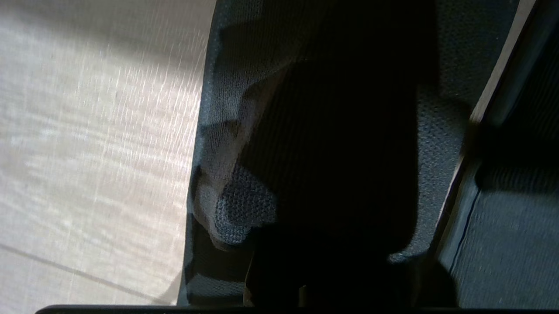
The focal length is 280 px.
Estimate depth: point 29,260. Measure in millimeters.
143mm
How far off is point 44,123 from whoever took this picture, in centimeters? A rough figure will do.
13cm
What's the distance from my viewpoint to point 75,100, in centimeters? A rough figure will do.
12cm
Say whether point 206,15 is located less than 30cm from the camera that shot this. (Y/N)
Y
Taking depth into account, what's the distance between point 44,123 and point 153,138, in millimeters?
52mm
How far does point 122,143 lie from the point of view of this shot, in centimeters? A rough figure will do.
13cm
